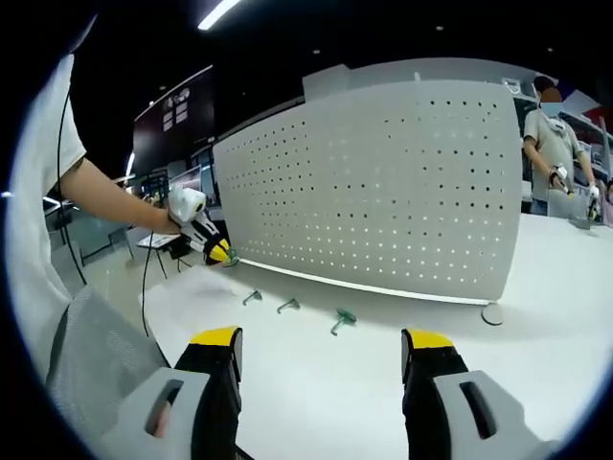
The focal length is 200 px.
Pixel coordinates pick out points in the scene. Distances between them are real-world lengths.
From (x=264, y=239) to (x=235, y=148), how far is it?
25.3cm

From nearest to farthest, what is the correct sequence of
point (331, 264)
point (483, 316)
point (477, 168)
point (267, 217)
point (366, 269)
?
1. point (477, 168)
2. point (483, 316)
3. point (366, 269)
4. point (331, 264)
5. point (267, 217)

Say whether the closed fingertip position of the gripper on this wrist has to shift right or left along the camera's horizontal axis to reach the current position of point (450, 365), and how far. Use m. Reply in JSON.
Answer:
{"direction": "right", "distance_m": 0.049}

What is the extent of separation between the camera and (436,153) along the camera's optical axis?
243 millimetres

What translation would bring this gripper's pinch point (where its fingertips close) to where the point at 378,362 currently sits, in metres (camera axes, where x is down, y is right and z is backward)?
(0.113, 0.070, -0.095)

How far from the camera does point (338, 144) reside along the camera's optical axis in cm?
32.0

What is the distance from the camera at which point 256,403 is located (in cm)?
17.6

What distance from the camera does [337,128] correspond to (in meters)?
0.310

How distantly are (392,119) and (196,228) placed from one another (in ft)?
1.431

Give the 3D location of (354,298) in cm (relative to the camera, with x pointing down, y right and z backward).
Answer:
(12.0, 7.2, -37.1)

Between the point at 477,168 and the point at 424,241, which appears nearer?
the point at 477,168

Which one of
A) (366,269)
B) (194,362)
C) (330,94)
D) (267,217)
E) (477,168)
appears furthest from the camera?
(330,94)

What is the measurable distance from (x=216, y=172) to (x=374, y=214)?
47.6cm

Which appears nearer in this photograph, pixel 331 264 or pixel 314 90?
pixel 331 264

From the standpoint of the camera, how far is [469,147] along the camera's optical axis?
0.209m

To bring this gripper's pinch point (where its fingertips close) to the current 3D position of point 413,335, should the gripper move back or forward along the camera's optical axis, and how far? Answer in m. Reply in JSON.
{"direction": "back", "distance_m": 0.033}

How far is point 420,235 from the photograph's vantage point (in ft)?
0.980

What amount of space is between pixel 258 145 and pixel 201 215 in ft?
0.684

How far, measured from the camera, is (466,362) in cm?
17.4

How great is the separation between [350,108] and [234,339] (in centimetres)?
34.3

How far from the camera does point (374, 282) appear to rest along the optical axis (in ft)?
1.232

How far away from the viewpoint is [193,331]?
12.09 inches

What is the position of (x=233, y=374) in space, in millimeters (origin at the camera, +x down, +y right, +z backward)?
(62, -38, -69)

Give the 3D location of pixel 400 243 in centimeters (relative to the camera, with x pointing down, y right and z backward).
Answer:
(1.4, 14.1, -32.3)

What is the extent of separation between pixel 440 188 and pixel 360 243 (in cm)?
17.3

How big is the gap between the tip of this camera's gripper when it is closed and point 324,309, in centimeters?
24.1
